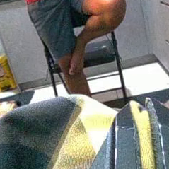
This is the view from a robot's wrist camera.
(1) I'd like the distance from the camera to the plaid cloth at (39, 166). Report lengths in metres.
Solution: 0.12 metres.
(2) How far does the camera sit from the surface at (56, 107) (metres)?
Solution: 0.13 metres.
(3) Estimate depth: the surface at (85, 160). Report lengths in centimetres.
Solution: 11 centimetres.
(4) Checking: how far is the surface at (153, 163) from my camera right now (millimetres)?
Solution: 72 millimetres.
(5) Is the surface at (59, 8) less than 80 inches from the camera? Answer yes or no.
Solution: Yes.
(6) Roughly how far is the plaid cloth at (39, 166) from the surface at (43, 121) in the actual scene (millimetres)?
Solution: 18 millimetres.
